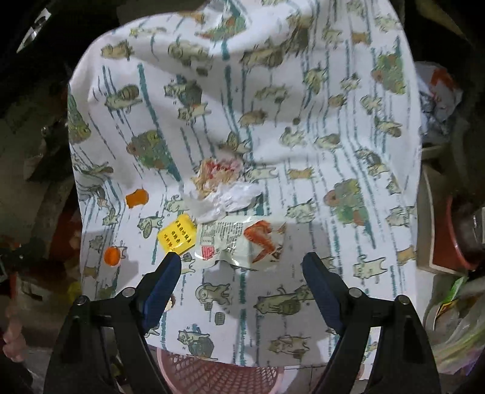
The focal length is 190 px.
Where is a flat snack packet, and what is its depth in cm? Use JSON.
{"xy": [242, 239], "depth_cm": 22.1}
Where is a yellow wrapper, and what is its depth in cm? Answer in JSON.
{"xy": [179, 236], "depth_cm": 24.7}
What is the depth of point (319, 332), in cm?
15.9
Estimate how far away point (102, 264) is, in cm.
24.7
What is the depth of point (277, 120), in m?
0.25
